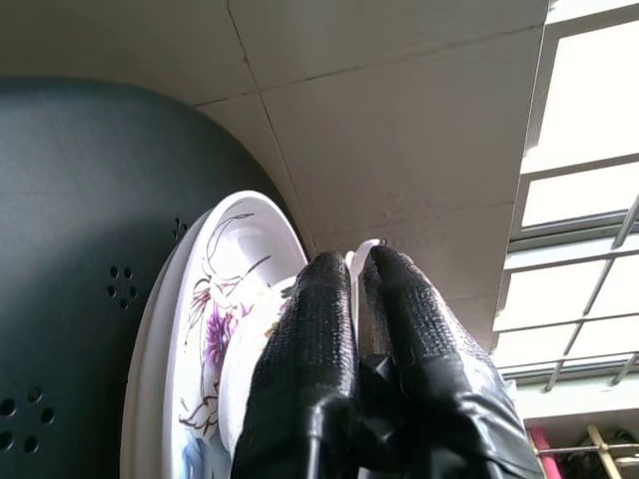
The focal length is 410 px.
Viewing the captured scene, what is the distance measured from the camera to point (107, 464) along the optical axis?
0.11m

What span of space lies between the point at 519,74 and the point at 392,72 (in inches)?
4.46

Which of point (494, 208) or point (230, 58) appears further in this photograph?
point (494, 208)

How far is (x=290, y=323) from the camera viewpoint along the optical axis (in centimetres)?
6.8

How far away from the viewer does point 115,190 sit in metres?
0.15

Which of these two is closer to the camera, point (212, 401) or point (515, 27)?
point (212, 401)

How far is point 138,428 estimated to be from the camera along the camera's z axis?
0.373ft

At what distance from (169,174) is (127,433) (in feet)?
0.39

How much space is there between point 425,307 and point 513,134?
398 millimetres

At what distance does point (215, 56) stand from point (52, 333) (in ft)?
0.94

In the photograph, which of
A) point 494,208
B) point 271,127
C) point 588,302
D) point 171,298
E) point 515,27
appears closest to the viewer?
point 171,298

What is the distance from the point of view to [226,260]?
204mm

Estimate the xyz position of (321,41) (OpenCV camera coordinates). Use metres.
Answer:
(0.004, -0.158, 0.330)

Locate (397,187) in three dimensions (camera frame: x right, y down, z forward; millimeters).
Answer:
(91, -54, 457)

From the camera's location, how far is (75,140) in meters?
0.14

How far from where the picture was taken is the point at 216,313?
0.591 ft

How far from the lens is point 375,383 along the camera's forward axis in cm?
6.6

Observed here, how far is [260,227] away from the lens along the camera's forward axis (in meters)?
0.24

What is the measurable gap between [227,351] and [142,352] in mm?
60

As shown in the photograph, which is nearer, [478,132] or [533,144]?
[478,132]

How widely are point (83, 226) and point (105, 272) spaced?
0.02 metres

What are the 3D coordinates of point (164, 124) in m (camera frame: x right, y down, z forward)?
(-0.075, -0.055, 0.200)

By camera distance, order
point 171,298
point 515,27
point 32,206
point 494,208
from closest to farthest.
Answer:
point 32,206 < point 171,298 < point 515,27 < point 494,208
